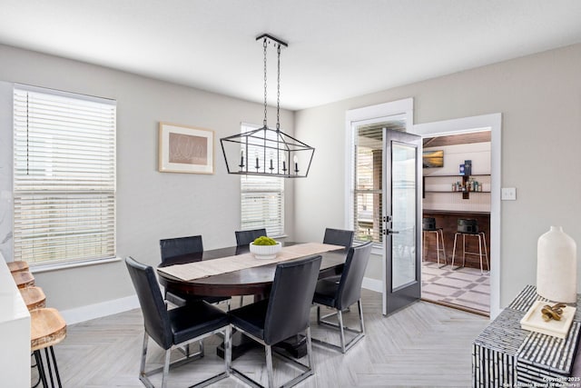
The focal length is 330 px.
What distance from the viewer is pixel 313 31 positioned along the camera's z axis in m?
2.73

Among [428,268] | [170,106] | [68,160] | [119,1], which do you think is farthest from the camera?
[428,268]

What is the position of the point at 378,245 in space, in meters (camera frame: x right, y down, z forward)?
(1.19, 0.70, 4.55)

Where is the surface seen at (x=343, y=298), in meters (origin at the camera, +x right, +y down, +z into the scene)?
(0.44, 0.87, 2.79)

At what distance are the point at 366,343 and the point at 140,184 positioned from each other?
9.55 feet

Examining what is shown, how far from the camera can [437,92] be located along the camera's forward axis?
3883mm

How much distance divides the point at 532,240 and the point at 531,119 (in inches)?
45.9

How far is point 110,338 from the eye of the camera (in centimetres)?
305

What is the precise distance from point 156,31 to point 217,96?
1815 mm

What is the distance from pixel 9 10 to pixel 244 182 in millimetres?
3047

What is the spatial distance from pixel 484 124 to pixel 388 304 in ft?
7.08

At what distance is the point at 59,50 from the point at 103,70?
0.46 m

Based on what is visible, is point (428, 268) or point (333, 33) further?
point (428, 268)

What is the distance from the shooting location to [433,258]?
624 cm

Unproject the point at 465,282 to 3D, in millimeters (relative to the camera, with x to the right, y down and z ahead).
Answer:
(2559, 1290, 4898)

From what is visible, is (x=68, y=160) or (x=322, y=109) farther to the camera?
(x=322, y=109)

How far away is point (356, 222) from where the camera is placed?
481cm

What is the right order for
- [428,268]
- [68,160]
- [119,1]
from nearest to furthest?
1. [119,1]
2. [68,160]
3. [428,268]

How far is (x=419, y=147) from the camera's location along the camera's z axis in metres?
4.08

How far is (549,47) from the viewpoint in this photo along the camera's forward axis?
10.0 feet

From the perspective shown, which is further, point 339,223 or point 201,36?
point 339,223

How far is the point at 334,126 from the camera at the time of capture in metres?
4.96

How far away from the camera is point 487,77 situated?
349 centimetres
